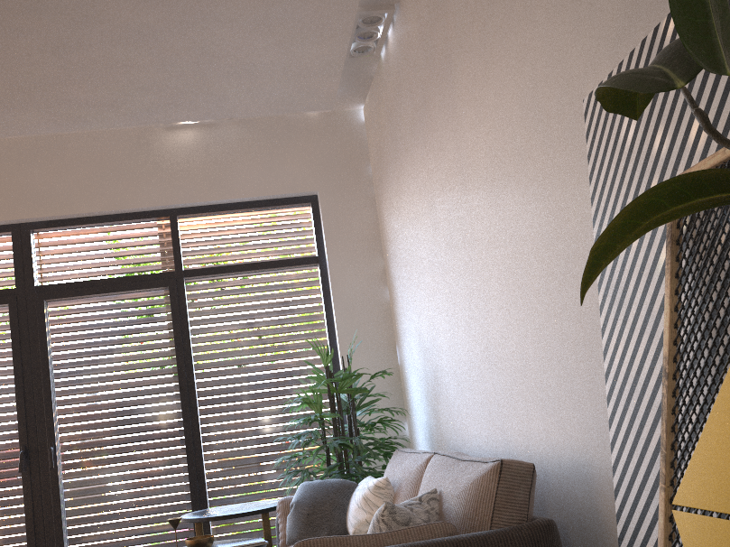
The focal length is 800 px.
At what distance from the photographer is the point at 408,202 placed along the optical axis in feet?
17.1

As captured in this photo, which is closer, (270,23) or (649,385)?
(649,385)

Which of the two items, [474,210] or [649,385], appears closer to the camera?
[649,385]

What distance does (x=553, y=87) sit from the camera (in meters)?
2.81

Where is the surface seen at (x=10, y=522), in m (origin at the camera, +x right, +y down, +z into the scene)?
(-2.58, 1.81, 5.65)

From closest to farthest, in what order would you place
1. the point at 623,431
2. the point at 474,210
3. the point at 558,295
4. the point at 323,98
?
the point at 623,431
the point at 558,295
the point at 474,210
the point at 323,98

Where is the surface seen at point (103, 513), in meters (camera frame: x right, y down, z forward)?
(-1.93, 1.76, 5.75)

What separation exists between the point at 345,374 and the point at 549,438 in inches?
85.8

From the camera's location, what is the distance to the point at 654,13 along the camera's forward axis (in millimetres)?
2140

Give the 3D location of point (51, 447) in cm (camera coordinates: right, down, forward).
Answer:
(-228, 126, 570)

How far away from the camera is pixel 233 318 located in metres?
6.16

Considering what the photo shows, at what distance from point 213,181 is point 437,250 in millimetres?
2307

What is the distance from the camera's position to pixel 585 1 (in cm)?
252

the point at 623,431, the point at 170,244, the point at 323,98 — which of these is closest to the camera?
the point at 623,431

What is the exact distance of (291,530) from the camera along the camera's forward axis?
4.26m

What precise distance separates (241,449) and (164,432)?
59 cm

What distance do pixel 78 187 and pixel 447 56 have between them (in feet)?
10.8

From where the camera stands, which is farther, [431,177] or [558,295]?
[431,177]

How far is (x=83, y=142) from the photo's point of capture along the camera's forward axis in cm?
610

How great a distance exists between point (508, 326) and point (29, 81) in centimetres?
335

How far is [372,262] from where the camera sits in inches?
245

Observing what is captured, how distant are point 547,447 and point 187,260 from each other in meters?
3.76

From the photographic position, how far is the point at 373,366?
19.9 ft
